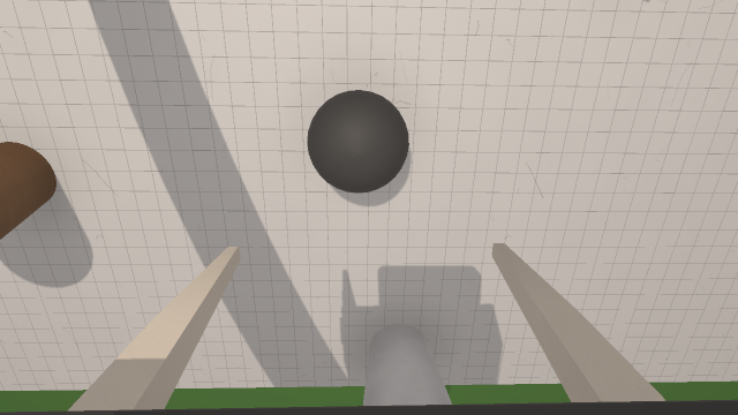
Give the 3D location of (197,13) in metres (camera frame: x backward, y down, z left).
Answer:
(-0.270, -0.126, 0.111)

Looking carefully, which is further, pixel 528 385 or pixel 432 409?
pixel 528 385

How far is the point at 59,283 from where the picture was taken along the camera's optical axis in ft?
1.14

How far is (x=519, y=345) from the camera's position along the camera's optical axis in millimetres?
392

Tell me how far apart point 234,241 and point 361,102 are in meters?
0.17

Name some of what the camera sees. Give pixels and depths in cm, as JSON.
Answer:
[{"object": "ball", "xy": [358, 141], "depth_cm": 24.1}]

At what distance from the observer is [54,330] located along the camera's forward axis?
36.8 cm

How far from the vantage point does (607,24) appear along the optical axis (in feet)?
0.92

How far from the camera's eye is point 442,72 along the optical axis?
11.41 inches

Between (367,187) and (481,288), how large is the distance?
167 mm

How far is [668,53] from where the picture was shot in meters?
0.29

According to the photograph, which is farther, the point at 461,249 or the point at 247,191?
the point at 461,249

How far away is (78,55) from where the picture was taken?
278 millimetres

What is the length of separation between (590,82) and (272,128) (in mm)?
231

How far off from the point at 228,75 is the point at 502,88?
0.19 m

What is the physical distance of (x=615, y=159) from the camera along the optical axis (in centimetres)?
32.0

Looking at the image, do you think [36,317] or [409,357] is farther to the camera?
[36,317]

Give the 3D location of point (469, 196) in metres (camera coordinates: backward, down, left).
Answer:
(-0.329, -0.009, -0.080)
